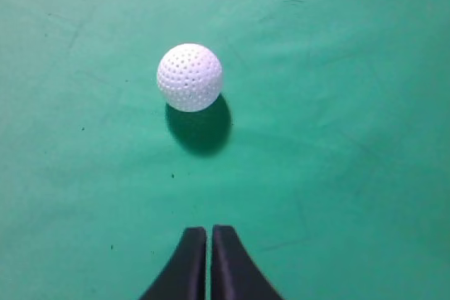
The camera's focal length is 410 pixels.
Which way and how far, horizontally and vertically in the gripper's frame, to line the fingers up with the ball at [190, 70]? 1.1 cm to the left, 3.3 cm up
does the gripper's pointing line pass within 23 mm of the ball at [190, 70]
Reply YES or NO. NO
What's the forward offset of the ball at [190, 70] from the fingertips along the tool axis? 13.1 cm
